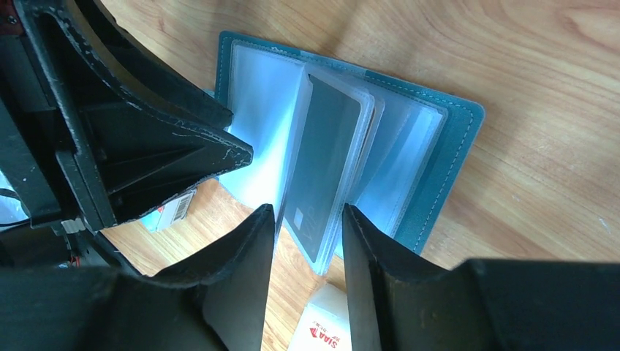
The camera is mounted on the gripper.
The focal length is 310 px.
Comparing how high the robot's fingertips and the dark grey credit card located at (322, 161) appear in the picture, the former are lower.
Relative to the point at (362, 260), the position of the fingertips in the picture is higher.
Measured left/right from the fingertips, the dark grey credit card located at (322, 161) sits 0.5 inches to the right.
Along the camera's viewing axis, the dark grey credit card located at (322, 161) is 5.7 inches out.
